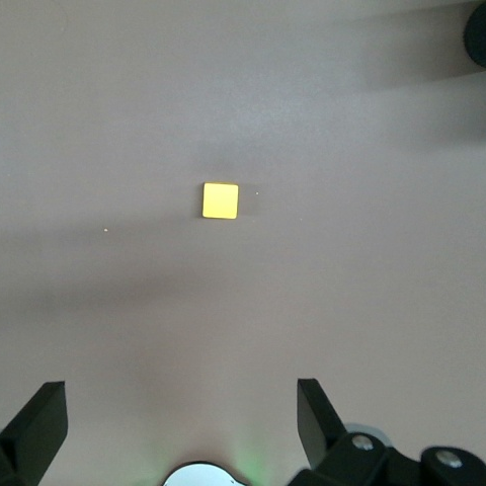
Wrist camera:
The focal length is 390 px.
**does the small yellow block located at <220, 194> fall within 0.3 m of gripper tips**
No

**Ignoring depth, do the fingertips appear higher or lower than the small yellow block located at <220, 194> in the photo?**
Lower

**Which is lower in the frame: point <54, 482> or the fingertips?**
Point <54, 482>

